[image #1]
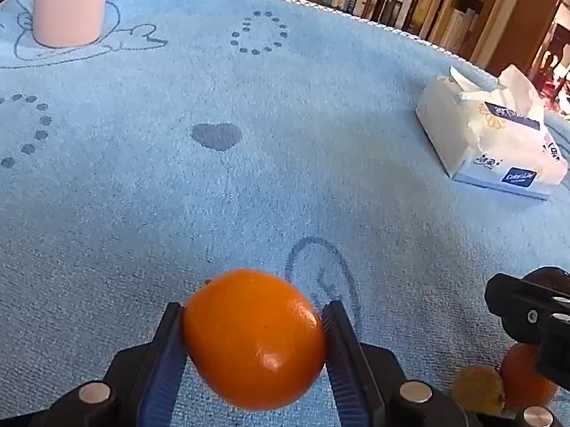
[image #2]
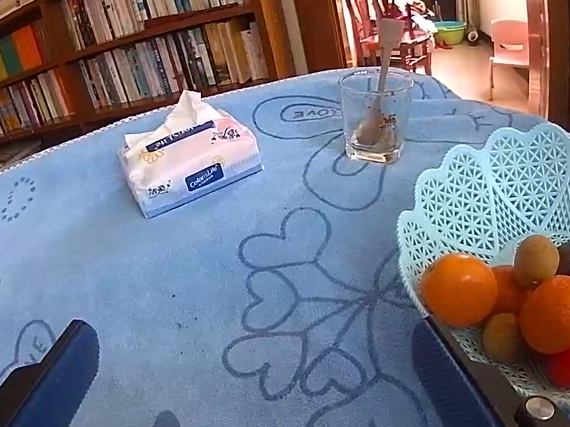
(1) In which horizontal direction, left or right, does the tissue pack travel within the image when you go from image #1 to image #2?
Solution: left
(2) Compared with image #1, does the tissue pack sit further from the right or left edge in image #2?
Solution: right
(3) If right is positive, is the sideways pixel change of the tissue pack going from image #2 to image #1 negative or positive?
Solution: positive
